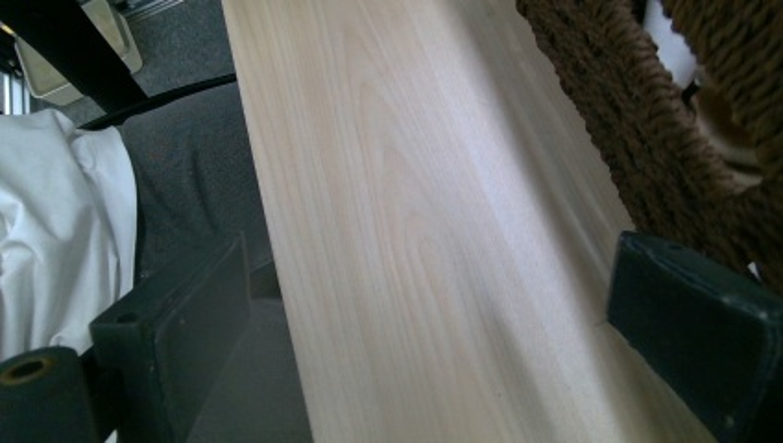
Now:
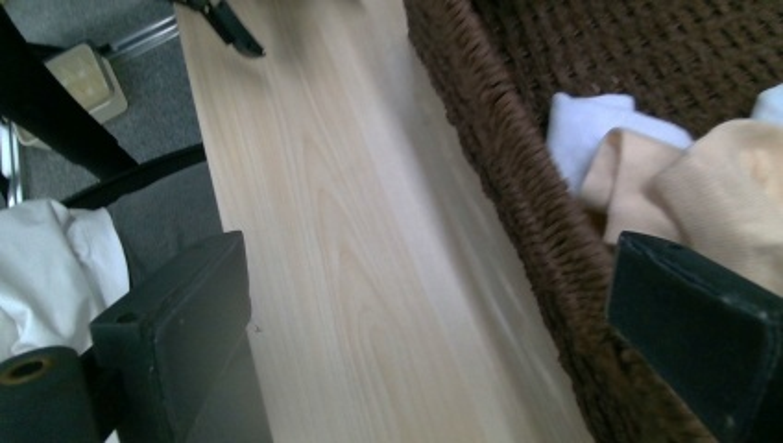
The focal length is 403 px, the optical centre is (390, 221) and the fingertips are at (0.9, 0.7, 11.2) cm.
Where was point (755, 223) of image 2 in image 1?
out of view
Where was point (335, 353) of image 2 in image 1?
[375, 264]
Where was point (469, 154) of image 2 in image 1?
[546, 39]
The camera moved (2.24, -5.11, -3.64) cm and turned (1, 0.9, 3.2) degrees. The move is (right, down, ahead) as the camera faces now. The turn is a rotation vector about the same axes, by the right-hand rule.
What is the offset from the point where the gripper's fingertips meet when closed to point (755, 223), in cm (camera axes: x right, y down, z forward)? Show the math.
In image 1: out of view, so can't triangulate
Estimated depth ≈ 16.0 cm
Right of the camera = (x - centre x) · depth / focal length = (755 - 390) · 16.0 / 403 = 14.5 cm
Down from the camera = (y - centre y) · depth / focal length = (223 - 221) · 16.0 / 403 = 0.1 cm
Offset = (right, down, depth) - fingertips = (14.5, 0.1, 16.0) - (0.9, 0.7, 11.2) = (13.6, -0.6, 4.8) cm
Is that point where the fingertips would close? no
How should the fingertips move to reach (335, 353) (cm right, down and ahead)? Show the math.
In image 1: (375, 264)
Lens distortion: small
Corrected for the turn = (375, 264) rotated by (-1, -0.9, -3.2) degrees = (371, 272)
Shift in y = 272 - 353 = -81 px
Pixels from centre = 272 - 221 = 51 px
Depth = (focal length · move down - pixels from centre · move ahead) / shift = (403 · (-5.11) - 51 · (-3.64)) / (-81) = (-2059.33 - (-185.64)) / (-81) = -1873.69 / (-81) = 23.1 cm
Right of the camera = (x - centre x) · depth / focal length = (335 - 390) · 23.1 / 403 = -3.2 cm
Down from the camera = (y - centre y) · depth / focal length = (353 - 221) · 23.1 / 403 = 7.6 cm
Offset = (right, down, depth) - fingertips = (-3.2, 7.6, 23.1) - (0.9, 0.7, 11.2) = (-4.1, 6.9, 11.9) cm
Is that point where the fingertips would close? no
